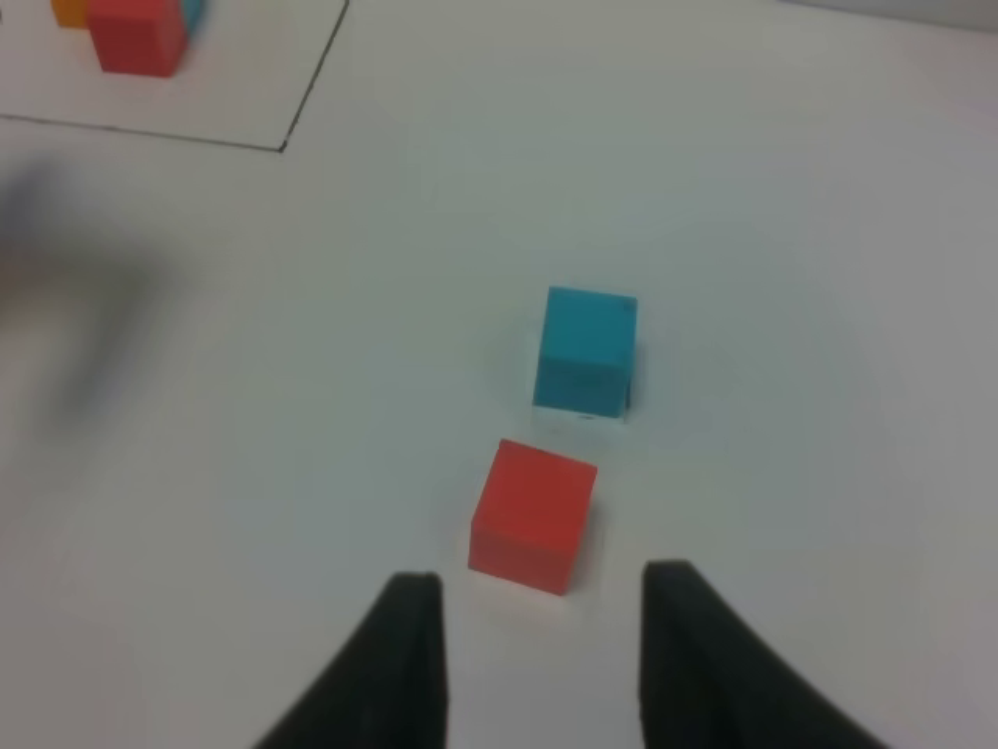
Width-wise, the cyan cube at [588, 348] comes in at 4.2 centimeters.
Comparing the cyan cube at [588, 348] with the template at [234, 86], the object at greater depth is the template.
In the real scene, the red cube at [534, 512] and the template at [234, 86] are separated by 34.2 centimeters, point to point.
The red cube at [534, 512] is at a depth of 36.3 centimeters.
